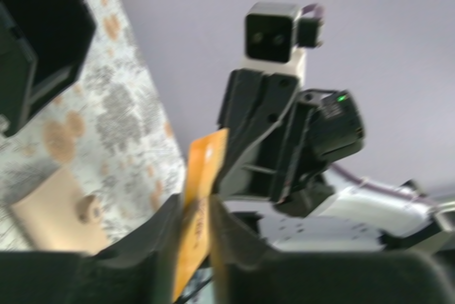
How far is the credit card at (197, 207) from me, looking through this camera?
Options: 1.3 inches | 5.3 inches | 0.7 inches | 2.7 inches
5.3 inches
